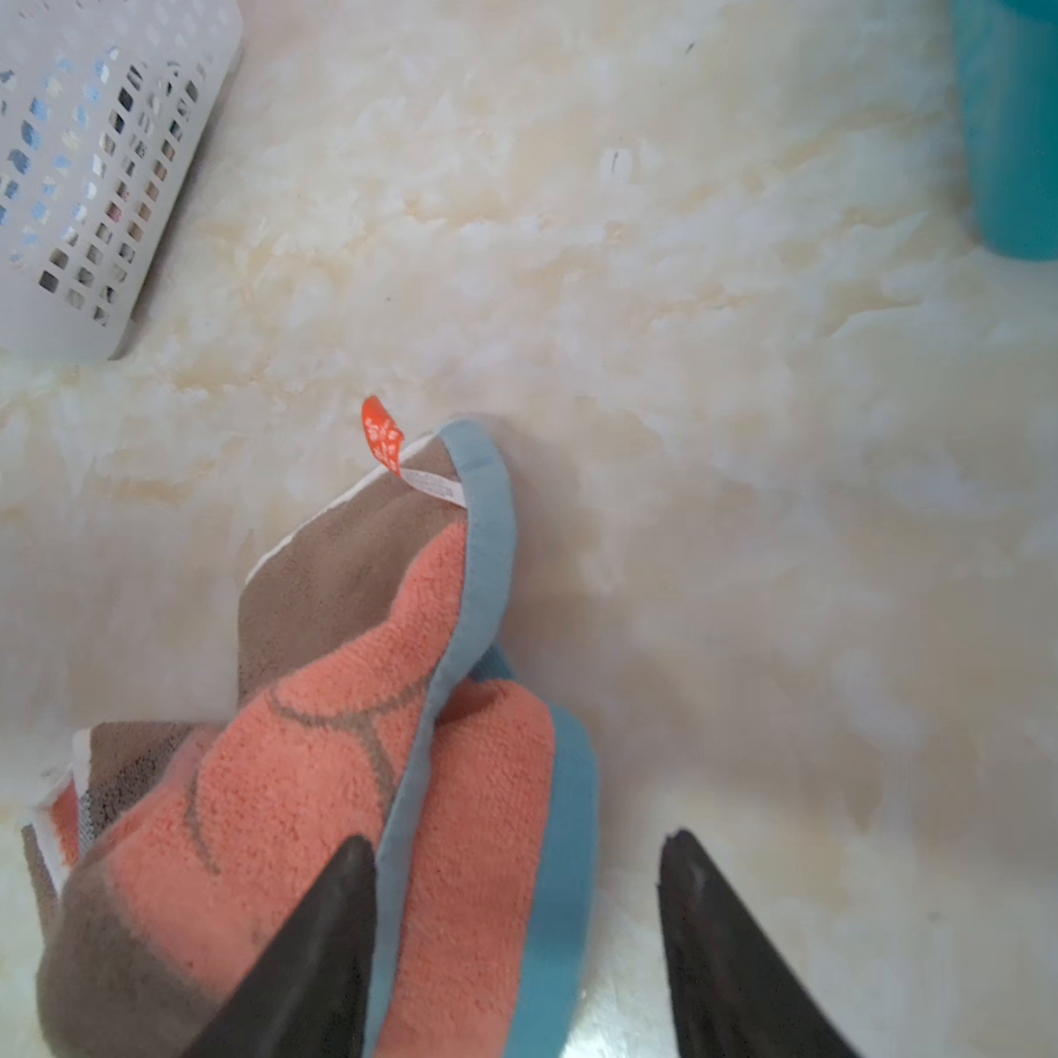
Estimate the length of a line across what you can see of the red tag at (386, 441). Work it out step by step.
Real size ≈ 1.8 cm
Endpoints: (362, 406), (401, 463)
Size in pixels = √((401 − 362)² + (463 − 406)²) = 69 px
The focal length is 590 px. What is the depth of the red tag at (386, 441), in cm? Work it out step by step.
Distance from the camera = focal length × real size / size in pixels = 590 × 1.8 / 69 = 15.4 cm
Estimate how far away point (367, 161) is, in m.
0.267
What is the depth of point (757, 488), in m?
0.177
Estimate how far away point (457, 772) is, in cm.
13.3
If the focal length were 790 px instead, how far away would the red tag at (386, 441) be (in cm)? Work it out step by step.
Distance from the camera = focal length × real size / size in pixels = 790 × 1.8 / 69 = 20.6 cm
